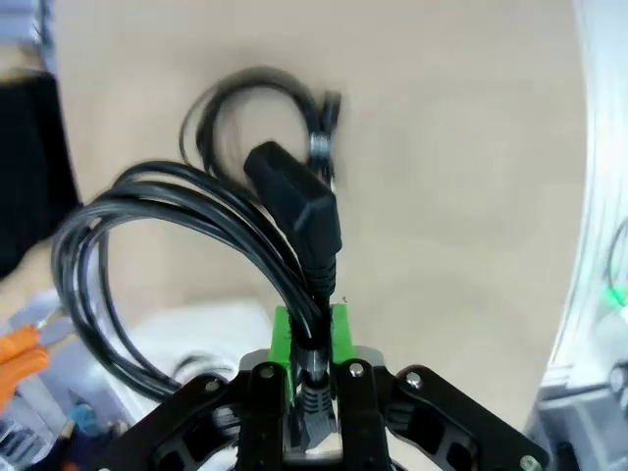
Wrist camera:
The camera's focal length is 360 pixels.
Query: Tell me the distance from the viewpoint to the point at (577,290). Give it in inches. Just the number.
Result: 18.5
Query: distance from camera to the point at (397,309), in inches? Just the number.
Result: 14.8
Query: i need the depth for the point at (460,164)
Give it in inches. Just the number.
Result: 12.0
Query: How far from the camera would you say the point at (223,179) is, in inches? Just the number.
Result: 13.9
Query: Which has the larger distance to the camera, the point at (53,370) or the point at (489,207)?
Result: point at (53,370)
